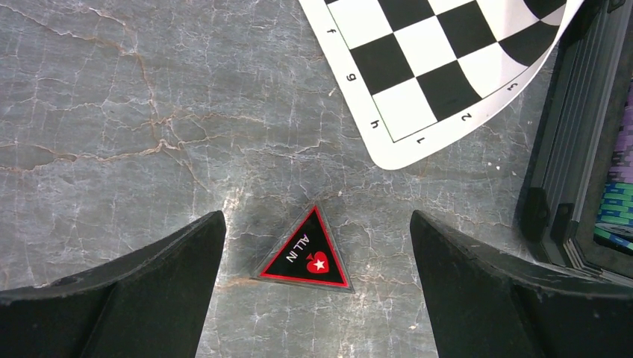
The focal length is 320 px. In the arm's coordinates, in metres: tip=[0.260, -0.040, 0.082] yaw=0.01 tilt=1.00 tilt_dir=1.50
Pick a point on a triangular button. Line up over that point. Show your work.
Triangular button: pixel (301, 262)
Going straight down, the gripper lands at: (306, 219)
Gap right in the picture ≈ -0.002 m
Gap up in the picture ≈ -0.028 m
Picture right, in the arm's axes = (cos(yaw), sin(yaw)) = (cos(0.01), sin(0.01)) = (1.000, 0.010)
Picture up, in the arm's axes = (-sin(yaw), cos(yaw)) = (-0.010, 1.000)
Move = gap right × picture right + gap up × picture up = -0.002 × (1.000, 0.010) + (-0.028) × (-0.010, 1.000) = (-0.002, -0.028) m
Target = tip + move = (0.260, -0.040) + (-0.002, -0.028) = (0.258, -0.068) m
Distance to move = √((-0.002)² + (-0.028)²) = 0.028 m
Lined up before the move (within 0.02 m)? 0.028 ≥ 0.02, so no
